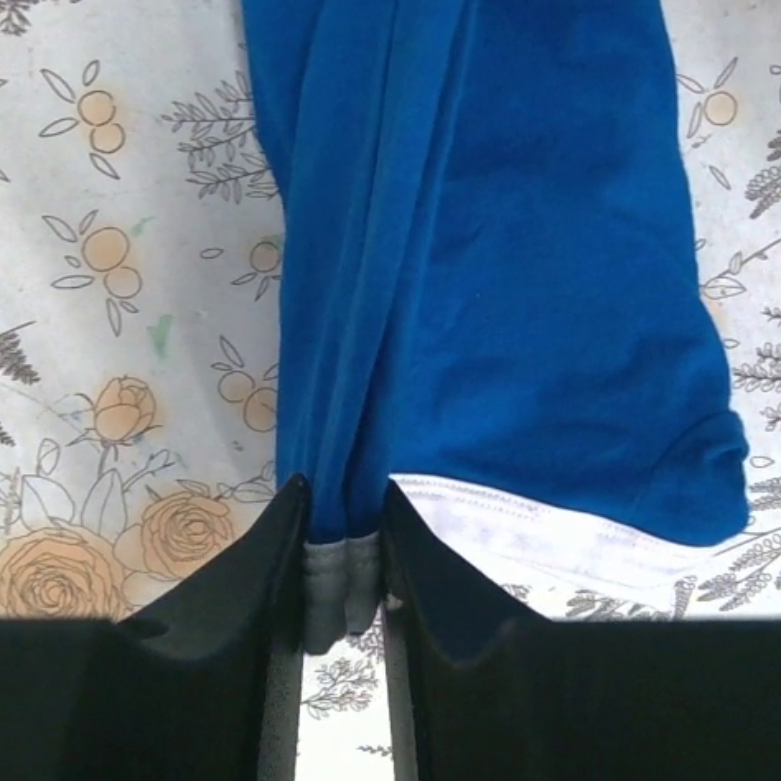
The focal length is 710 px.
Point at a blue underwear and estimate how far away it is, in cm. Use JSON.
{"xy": [511, 247], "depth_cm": 19.3}
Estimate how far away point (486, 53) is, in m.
0.184
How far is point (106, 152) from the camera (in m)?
0.187
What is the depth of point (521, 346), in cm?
19.7
